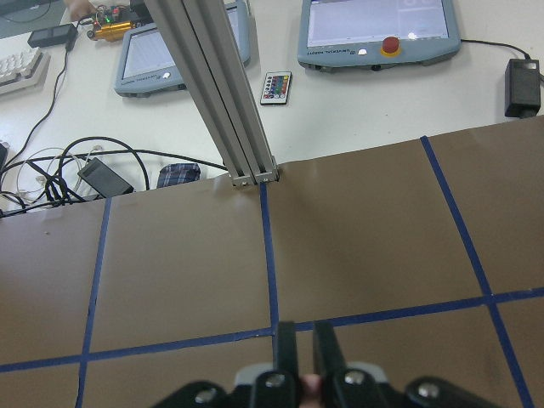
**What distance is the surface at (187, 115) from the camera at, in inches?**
Roughly 30.9 in

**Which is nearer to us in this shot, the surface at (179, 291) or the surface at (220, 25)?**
The surface at (220, 25)

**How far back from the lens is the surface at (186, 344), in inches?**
Roughly 18.8 in

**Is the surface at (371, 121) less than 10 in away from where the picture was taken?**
No

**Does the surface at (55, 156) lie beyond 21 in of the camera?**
Yes

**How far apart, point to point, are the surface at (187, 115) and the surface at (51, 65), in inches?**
Roughly 17.7 in

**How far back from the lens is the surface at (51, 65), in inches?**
Roughly 38.1 in

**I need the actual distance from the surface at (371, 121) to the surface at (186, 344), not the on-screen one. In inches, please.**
Roughly 18.5 in

